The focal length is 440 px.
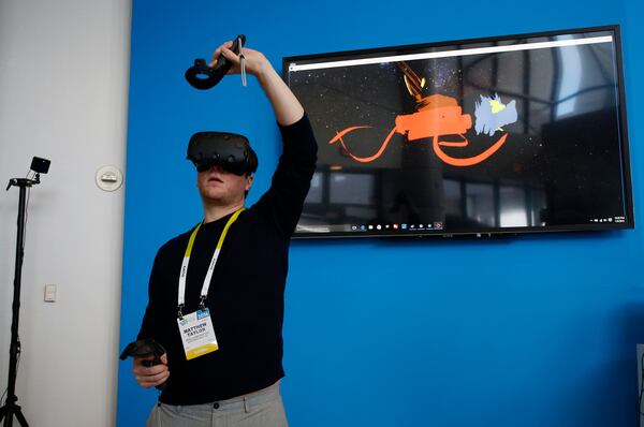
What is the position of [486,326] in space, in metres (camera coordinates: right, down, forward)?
(0.77, 0.53, 2.09)

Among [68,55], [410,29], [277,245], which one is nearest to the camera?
[277,245]

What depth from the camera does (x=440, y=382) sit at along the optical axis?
2096 millimetres

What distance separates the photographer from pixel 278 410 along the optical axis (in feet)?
3.89

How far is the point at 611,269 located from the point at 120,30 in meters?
3.07

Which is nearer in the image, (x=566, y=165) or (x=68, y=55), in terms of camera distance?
(x=566, y=165)

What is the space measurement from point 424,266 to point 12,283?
7.91 ft

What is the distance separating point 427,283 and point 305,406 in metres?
0.86

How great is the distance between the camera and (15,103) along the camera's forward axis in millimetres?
2775

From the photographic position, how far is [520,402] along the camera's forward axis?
203cm

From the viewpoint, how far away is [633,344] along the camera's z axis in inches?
76.5

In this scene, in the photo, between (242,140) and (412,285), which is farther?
(412,285)

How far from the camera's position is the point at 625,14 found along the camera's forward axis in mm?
2102

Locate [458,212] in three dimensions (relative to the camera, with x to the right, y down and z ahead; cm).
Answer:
(64, 0, 210)

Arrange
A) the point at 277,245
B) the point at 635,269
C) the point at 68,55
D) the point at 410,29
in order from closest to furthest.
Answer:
the point at 277,245
the point at 635,269
the point at 410,29
the point at 68,55

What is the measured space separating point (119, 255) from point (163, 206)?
0.46 meters

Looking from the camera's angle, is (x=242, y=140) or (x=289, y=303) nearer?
(x=242, y=140)

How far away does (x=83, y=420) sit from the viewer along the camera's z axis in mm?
2535

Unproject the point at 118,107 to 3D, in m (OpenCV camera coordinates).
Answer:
(-1.26, -0.65, 2.75)

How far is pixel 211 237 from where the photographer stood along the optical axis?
1.27 m

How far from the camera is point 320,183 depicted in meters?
2.27

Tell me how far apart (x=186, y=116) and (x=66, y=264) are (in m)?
1.15

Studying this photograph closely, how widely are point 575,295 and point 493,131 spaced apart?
840mm
